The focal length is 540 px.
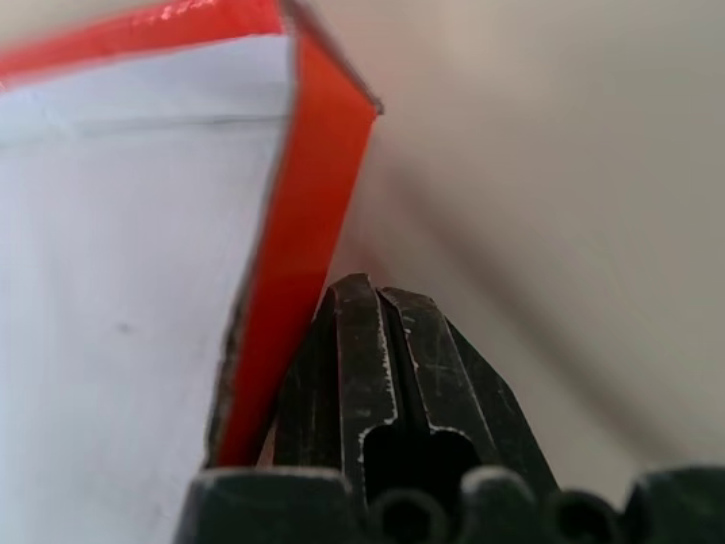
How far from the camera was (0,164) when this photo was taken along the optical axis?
14.6 cm

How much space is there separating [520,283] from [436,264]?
0.052 ft

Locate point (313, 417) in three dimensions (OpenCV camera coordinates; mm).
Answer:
(-6, 17, 63)

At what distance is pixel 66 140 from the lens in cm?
13.7

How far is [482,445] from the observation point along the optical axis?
6.0 cm

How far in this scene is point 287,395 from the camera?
0.066 m

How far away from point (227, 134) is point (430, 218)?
0.159 ft

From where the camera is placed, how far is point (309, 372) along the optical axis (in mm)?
69

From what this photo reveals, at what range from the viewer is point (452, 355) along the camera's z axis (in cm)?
7.1

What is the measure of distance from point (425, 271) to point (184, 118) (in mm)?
66

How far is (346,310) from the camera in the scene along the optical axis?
7.6 centimetres

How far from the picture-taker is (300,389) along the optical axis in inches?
2.62

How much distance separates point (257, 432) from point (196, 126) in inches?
3.04

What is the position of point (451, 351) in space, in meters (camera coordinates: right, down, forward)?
(0.012, 0.011, 0.072)

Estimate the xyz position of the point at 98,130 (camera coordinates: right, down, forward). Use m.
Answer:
(-0.067, -0.036, 0.132)

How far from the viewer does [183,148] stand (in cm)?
12.3

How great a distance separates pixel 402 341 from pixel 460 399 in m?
0.012

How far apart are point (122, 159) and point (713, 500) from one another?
13.3cm
